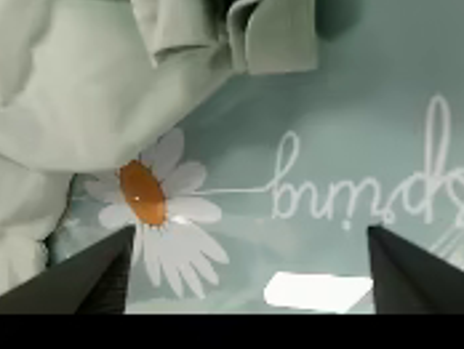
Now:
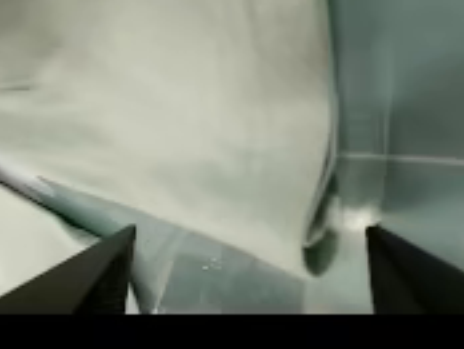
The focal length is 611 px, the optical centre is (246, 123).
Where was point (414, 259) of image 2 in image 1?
on the gripper
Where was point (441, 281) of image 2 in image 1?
on the gripper
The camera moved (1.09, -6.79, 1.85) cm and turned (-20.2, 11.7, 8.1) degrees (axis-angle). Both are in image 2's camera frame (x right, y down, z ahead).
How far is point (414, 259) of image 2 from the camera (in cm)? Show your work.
Same point in image 1: it moves with the camera, so can't triangulate
Estimated depth ≈ 16.4 cm
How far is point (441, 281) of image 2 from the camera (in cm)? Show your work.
Same point in image 1: it moves with the camera, so can't triangulate
Estimated depth ≈ 15.0 cm
